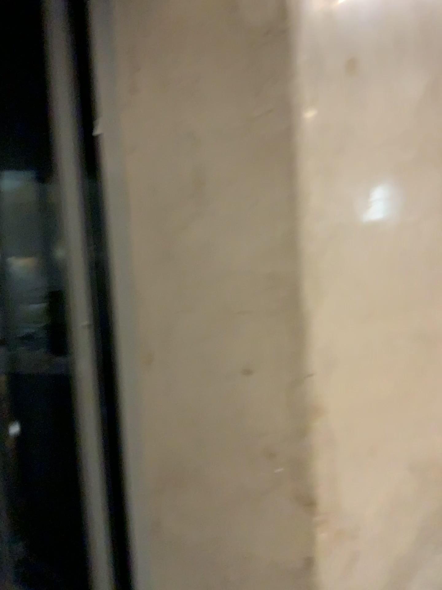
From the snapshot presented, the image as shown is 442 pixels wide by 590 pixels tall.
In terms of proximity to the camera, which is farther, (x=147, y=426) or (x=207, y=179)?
(x=147, y=426)

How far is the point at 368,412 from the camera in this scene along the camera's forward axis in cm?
153

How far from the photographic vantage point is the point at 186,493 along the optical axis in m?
1.58

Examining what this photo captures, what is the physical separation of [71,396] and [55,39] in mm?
1134

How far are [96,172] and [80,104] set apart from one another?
22cm

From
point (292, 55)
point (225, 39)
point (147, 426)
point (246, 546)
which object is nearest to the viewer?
point (292, 55)

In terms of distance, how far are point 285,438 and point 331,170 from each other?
2.45 feet

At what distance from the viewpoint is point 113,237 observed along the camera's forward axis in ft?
5.12

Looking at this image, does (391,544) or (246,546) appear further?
(391,544)

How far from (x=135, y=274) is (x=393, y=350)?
2.91 ft

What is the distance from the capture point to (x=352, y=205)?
143cm

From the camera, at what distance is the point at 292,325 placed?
1.33 metres

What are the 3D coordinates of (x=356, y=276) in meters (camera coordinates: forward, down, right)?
(1.46, -0.05, 0.40)

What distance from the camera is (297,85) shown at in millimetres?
1247

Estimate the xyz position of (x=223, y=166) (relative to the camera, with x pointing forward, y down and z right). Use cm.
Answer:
(138, -36, 0)

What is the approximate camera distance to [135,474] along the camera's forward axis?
1.65m

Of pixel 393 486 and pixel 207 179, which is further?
pixel 393 486

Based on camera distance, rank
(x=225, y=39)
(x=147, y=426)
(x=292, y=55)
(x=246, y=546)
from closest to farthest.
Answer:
(x=292, y=55) → (x=225, y=39) → (x=246, y=546) → (x=147, y=426)

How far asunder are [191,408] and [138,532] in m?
0.52

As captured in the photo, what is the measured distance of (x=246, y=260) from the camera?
1377mm

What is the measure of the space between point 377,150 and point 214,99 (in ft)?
1.76

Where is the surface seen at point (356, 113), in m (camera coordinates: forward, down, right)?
(1.43, -0.52, 0.39)

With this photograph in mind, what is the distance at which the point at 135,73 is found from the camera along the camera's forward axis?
150 cm
